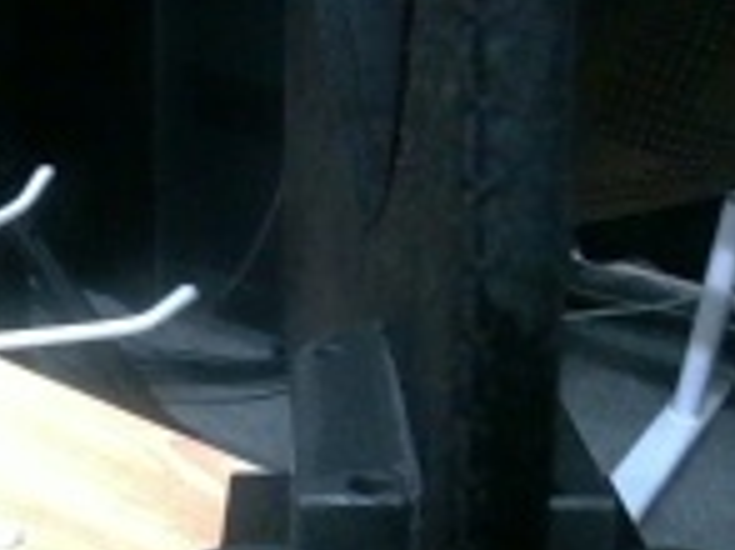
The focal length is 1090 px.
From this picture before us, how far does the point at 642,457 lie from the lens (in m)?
1.61

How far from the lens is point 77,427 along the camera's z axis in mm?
556

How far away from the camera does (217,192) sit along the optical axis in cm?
169.4

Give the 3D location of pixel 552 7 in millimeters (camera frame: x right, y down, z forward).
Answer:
(9, -13, 57)

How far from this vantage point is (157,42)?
1588 mm

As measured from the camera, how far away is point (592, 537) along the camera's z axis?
0.08m

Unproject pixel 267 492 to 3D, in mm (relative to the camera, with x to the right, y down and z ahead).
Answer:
(-9, 20, 98)

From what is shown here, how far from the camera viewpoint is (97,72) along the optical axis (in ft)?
5.23

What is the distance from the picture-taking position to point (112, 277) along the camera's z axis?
1746mm

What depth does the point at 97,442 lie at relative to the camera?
21.48 inches

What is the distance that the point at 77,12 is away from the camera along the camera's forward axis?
1.55 metres

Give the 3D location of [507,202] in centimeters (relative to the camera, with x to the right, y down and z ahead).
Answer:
(0.7, -0.4, 5.9)
